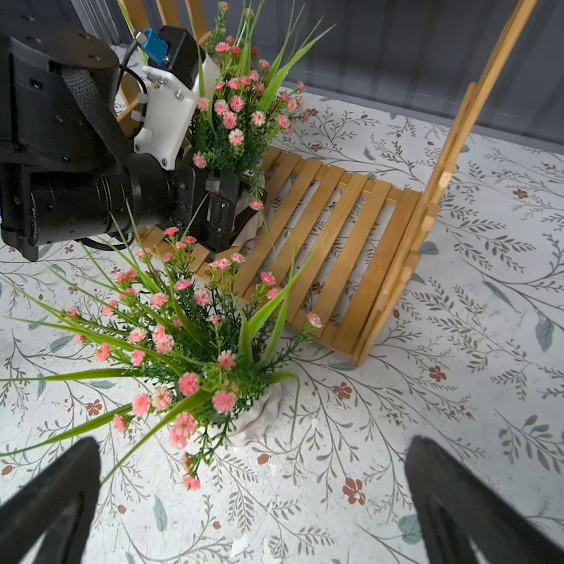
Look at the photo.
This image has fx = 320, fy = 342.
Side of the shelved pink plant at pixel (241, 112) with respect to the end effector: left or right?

Left

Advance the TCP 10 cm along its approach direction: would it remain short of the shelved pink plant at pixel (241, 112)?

Yes

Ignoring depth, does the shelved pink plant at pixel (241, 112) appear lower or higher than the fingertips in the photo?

Higher

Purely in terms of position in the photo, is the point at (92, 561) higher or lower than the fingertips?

Lower

